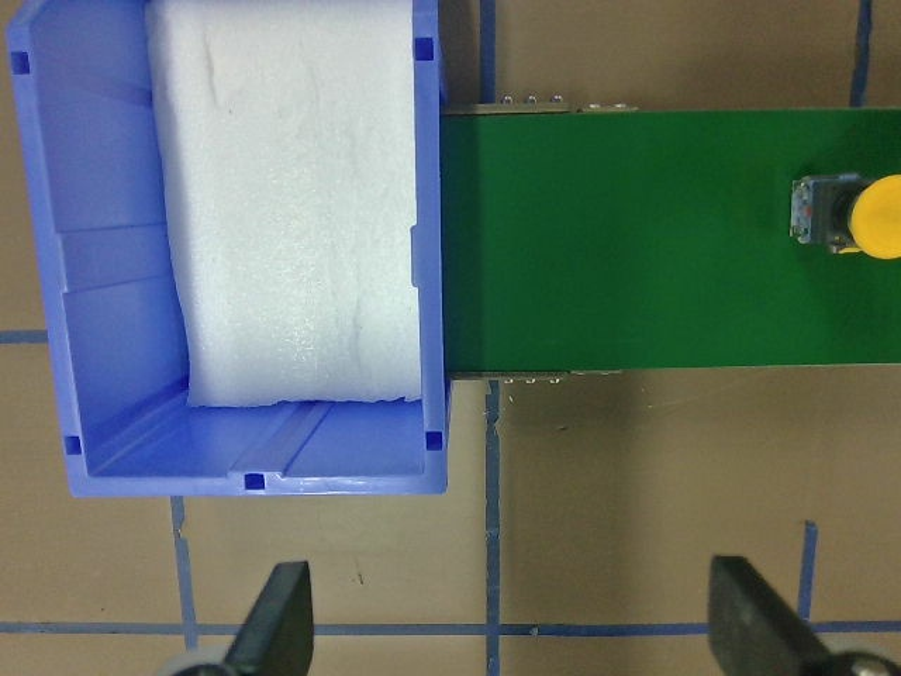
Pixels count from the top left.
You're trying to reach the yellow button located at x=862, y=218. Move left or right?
Going by the photo, right.
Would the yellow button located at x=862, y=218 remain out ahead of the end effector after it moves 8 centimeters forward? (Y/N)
Y
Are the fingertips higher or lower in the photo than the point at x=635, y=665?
In the photo, the fingertips appear higher than the point at x=635, y=665.
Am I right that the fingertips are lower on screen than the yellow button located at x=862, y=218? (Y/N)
Y.
